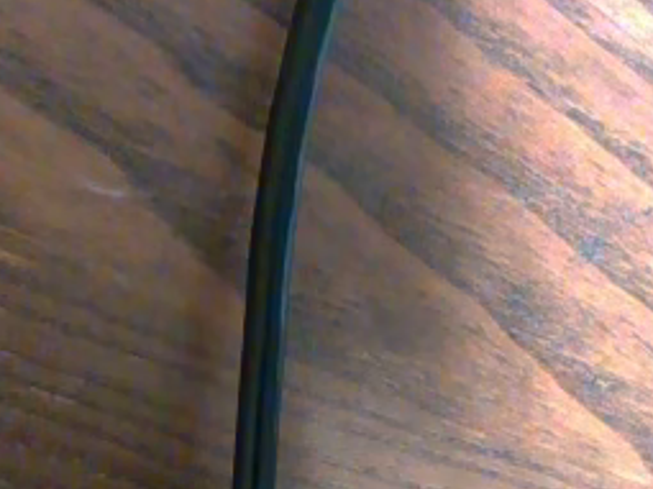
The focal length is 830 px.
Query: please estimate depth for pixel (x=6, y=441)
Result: 8.5cm, roughly.
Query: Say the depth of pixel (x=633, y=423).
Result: 12.9cm, roughly.
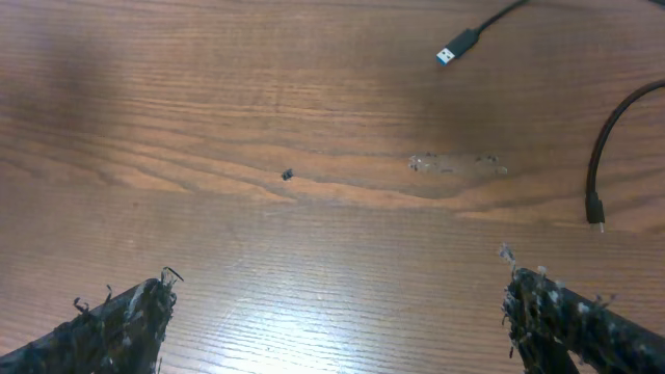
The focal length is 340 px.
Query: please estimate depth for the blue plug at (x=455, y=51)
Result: 29.8cm, roughly.
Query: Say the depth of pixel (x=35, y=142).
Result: 35.6cm, roughly.
